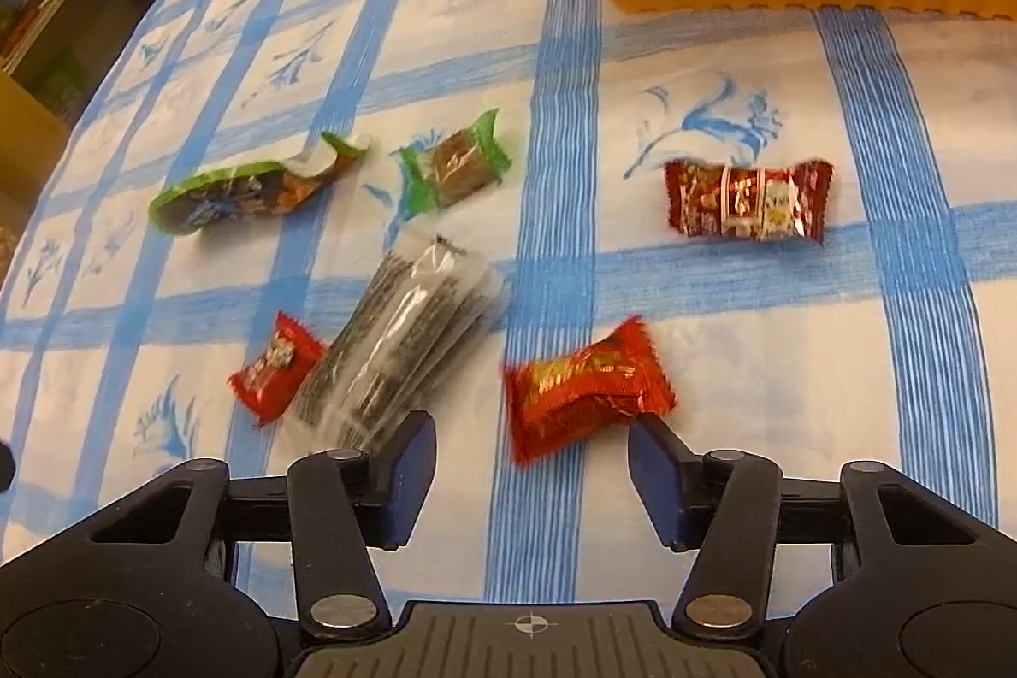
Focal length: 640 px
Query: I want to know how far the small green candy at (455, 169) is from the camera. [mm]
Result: about 237 mm
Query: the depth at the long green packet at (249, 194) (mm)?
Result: about 268 mm
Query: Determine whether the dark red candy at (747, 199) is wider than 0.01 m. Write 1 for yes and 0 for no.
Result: 1
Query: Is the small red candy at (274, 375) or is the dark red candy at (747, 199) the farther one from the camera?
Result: the small red candy
